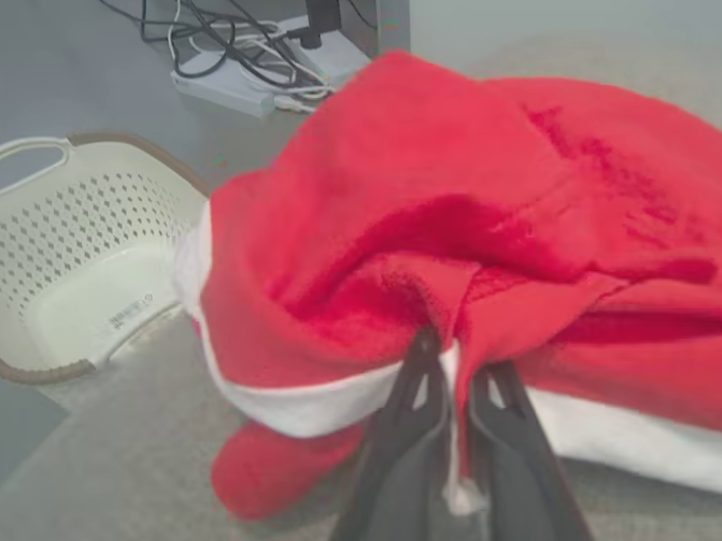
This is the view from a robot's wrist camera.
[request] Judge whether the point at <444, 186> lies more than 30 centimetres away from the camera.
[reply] nope
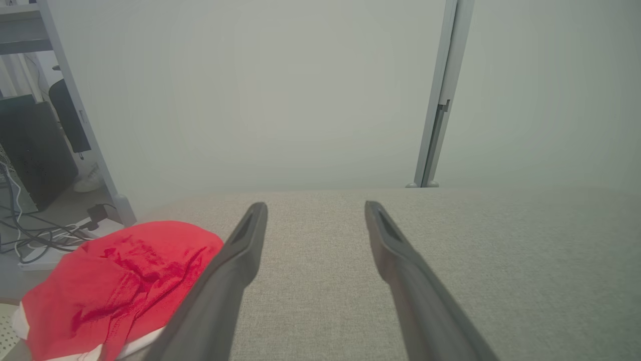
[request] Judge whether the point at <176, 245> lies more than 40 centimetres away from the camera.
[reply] nope
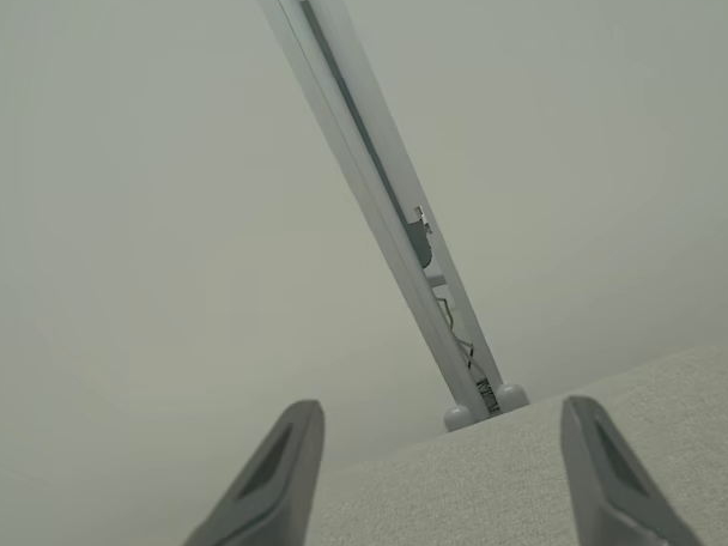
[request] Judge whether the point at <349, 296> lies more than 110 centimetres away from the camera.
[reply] nope
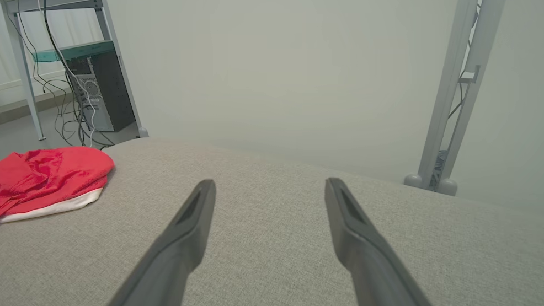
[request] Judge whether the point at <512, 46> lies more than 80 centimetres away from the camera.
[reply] nope
